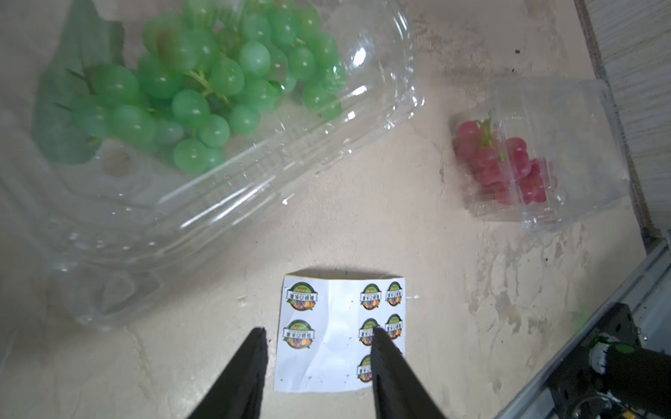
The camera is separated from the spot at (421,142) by 25 cm.
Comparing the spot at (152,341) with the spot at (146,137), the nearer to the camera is the spot at (146,137).
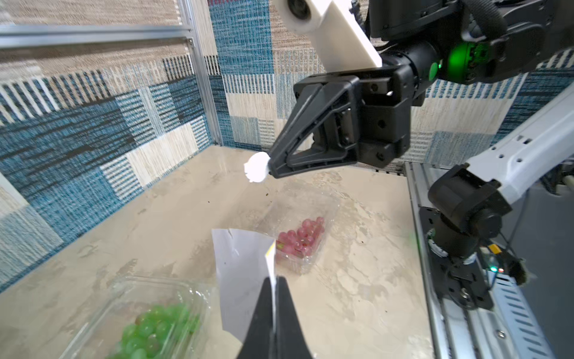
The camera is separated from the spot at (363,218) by 46 cm.
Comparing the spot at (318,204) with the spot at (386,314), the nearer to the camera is the spot at (386,314).
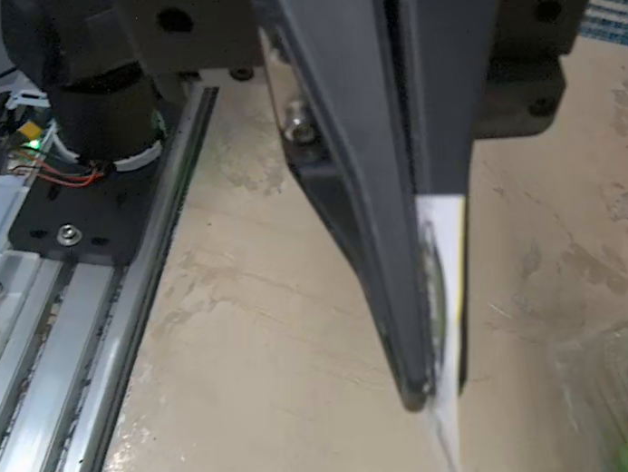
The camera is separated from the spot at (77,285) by 43 cm.
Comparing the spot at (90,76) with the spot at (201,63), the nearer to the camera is the spot at (201,63).
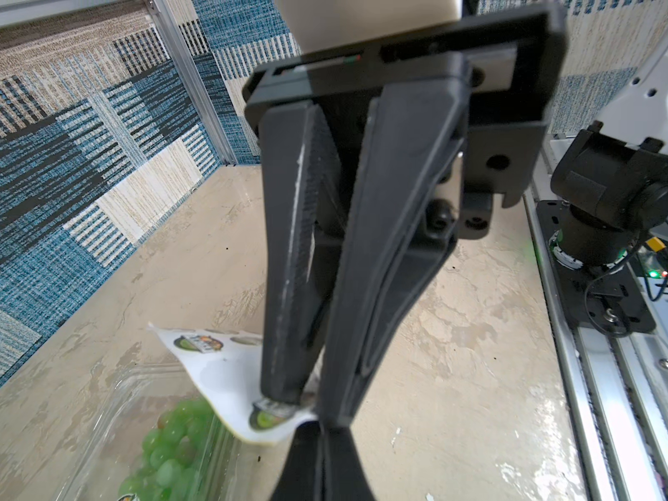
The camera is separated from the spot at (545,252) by 38 cm.
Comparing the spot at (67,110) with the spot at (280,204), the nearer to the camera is the spot at (280,204).
